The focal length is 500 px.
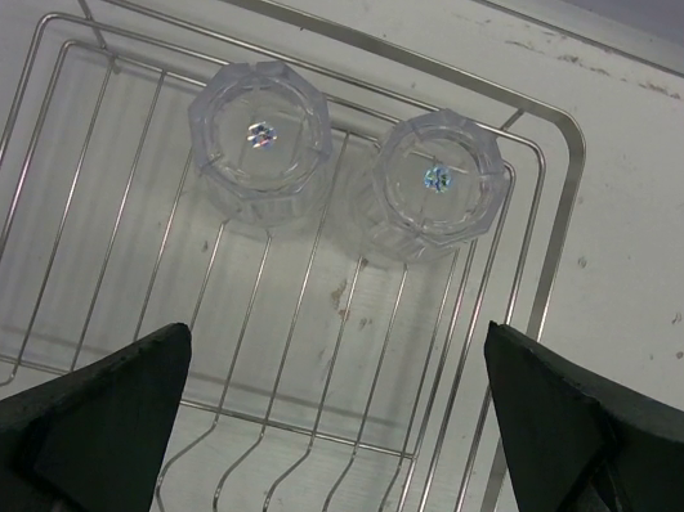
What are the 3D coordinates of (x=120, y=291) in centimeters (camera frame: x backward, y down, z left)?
(-33.2, 2.3, 14.5)

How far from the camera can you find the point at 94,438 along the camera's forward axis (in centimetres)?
9.7

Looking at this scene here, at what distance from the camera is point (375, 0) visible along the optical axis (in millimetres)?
358

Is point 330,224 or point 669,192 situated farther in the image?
point 669,192

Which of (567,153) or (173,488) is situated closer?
(173,488)

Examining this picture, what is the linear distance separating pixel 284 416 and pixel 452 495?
0.442 ft

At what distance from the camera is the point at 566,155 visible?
1.203 ft

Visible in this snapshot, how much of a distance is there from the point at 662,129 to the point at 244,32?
31.8 cm

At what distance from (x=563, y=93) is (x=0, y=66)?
38.3cm

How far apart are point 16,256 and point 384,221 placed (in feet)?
0.80

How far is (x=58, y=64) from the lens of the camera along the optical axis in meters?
0.33

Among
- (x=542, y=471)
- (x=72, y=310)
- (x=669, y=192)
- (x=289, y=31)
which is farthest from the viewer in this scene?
(x=669, y=192)

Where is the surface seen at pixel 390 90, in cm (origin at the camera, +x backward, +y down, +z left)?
(-35.4, -11.5, -3.4)

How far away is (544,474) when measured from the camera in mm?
98

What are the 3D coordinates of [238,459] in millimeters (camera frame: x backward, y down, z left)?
(-333, 137, 69)

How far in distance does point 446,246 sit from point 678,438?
179 mm

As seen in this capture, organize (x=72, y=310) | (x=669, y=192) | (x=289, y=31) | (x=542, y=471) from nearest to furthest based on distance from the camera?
(x=542, y=471) < (x=72, y=310) < (x=289, y=31) < (x=669, y=192)

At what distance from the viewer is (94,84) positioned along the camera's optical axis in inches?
13.23

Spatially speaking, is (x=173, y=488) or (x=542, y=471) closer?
(x=542, y=471)

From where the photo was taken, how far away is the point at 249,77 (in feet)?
0.76

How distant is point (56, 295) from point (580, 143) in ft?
1.06

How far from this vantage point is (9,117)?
32.7cm

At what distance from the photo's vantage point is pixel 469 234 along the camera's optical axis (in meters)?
0.24
